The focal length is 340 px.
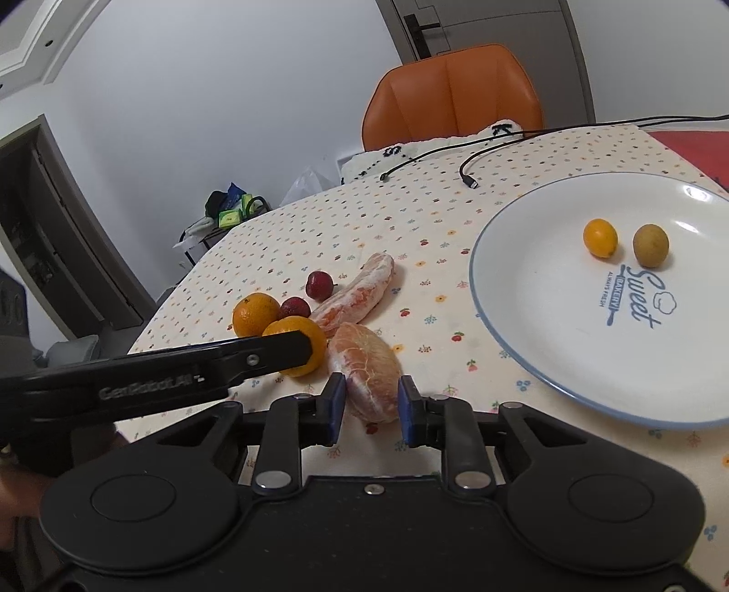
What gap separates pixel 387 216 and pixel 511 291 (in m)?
0.214

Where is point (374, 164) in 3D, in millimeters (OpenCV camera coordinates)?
(-1, -334, 790)

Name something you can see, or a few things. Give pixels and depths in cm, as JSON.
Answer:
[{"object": "plate", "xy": [546, 328], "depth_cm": 16.8}]

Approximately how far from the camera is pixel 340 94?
146.6 cm

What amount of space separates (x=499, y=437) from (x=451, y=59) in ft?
3.015

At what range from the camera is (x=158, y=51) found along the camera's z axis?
1.283m

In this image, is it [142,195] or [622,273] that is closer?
[622,273]

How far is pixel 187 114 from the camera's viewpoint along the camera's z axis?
61.72 inches

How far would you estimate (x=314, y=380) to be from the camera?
0.212 metres

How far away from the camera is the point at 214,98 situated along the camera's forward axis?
1.506m

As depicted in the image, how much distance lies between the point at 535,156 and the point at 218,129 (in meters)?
1.860

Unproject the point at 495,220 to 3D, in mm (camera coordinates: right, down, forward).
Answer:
(77, -52, 206)

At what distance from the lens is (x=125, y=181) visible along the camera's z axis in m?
1.892

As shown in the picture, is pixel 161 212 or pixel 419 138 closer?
pixel 419 138

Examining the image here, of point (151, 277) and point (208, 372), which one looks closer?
point (208, 372)

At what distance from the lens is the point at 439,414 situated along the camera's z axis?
97 mm

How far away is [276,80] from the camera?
1432 millimetres

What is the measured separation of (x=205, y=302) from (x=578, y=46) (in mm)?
1817
